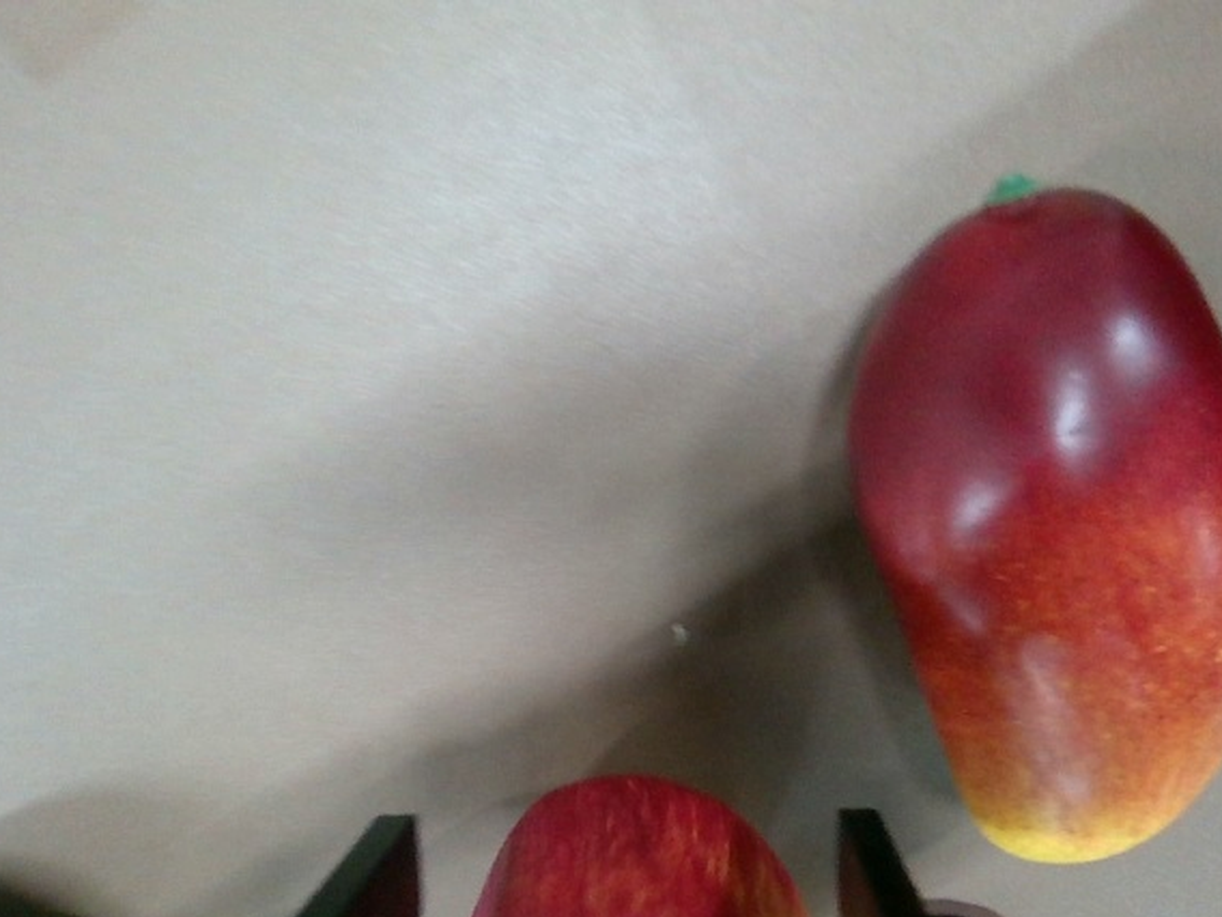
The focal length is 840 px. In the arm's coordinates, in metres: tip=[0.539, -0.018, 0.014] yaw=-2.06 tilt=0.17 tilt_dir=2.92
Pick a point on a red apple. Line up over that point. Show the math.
Red apple: at (637, 913)
Going straight down, the gripper lands at: (632, 841)
Offset right in the picture ≈ 0.002 m
Offset up in the picture ≈ 0.010 m, ignoring height (the point only appears below the landing spot because of the viewpoint)
Picture right, in the arm's axes = (cos(yaw), sin(yaw)) = (cos(-2.06), sin(-2.06)) = (-0.470, -0.883)
Picture up, in the arm's axes = (-sin(yaw), cos(yaw)) = (0.883, -0.470)
Move = offset right · picture right + offset up · picture up = 0.002 · (-0.470, -0.883) + 0.010 · (0.883, -0.470) = (0.008, -0.006) m
Goal = tip + move = (0.539, -0.018) + (0.008, -0.006) = (0.547, -0.024) m
Distance to move = √(0.008² + (-0.006)²) = 0.010 m
Lined up before the move (within 0.02 m)? 0.010 < 0.02, so yes
